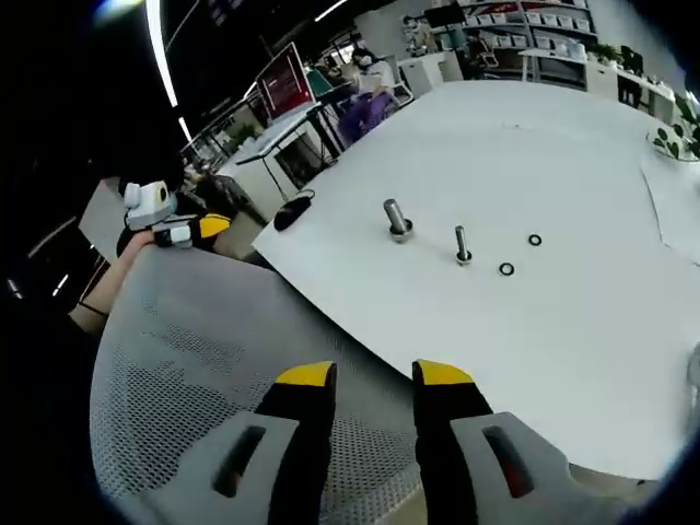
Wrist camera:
The distance between the camera and the surface at (464,74) comes out to two hundred eighty-nine centimetres.
The distance of the surface at (432,340) from the surface at (493,195) is about twenty-five centimetres.
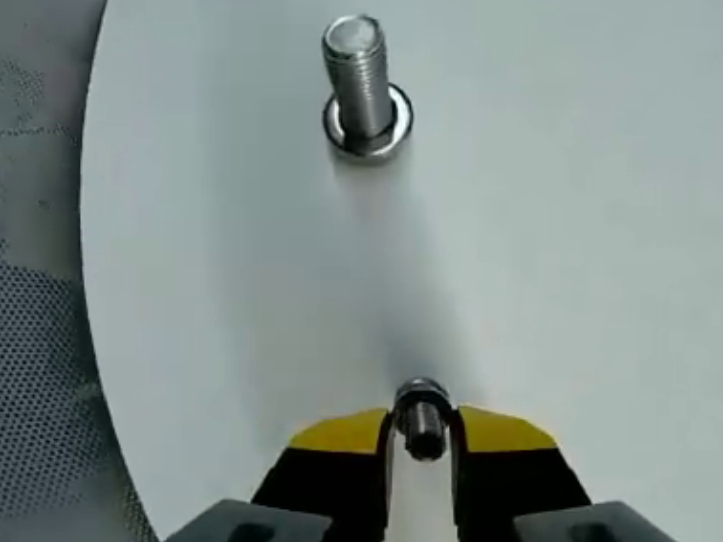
The distance between the camera and the surface at (591,104) comes out to sixteen centimetres.
The distance of the surface at (129,226) from the surface at (591,104) is about twenty-four centimetres.
